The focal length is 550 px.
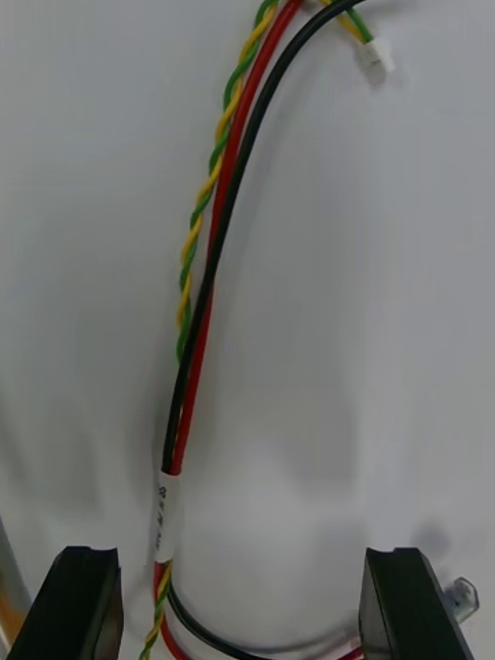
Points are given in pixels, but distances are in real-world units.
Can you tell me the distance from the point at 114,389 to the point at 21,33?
0.212ft

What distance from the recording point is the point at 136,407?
0.11 m

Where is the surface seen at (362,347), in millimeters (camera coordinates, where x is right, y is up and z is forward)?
(23, -3, 107)

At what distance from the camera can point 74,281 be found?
9.9 centimetres

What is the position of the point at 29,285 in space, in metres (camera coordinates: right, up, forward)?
(-0.040, 0.008, 0.099)

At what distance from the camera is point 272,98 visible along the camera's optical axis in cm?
8.8

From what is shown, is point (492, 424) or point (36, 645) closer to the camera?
point (36, 645)

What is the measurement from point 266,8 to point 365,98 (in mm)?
22

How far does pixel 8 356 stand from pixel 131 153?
4.6 centimetres

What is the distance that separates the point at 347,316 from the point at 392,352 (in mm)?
12

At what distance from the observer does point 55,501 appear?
11.7 cm

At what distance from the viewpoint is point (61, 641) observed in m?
0.08

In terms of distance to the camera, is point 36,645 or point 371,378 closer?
point 36,645

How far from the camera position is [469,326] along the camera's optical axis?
0.351 ft

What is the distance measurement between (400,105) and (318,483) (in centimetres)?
7.8

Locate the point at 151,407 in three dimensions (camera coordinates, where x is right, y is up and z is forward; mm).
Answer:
(-19, -15, 110)

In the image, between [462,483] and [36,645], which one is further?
[462,483]

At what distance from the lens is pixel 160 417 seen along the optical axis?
0.363ft

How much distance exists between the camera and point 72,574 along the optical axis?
94mm

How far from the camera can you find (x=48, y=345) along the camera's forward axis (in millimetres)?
103

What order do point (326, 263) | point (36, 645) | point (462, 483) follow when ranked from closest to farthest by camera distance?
point (36, 645) → point (326, 263) → point (462, 483)

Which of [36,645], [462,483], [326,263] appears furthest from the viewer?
[462,483]

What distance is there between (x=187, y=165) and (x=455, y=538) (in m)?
0.10
